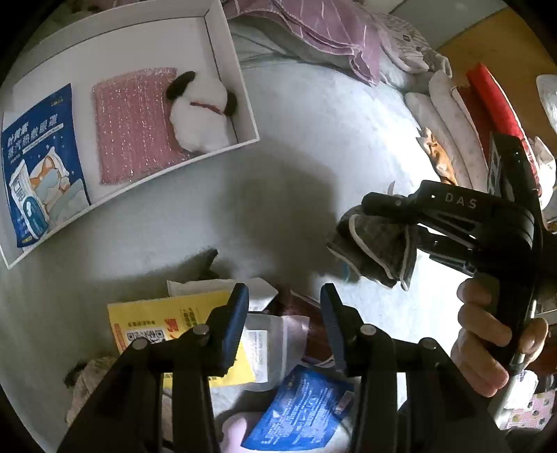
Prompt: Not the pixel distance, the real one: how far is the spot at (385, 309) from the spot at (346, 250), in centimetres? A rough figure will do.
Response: It's about 16 cm.

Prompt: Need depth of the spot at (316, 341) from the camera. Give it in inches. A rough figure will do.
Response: The depth is 6 in.

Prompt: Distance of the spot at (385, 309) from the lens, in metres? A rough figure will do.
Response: 0.25 m.

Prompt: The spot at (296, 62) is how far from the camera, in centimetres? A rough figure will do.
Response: Close to 31 cm.

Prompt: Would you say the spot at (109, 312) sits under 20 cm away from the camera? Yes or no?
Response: yes

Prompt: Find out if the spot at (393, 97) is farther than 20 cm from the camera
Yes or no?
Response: yes

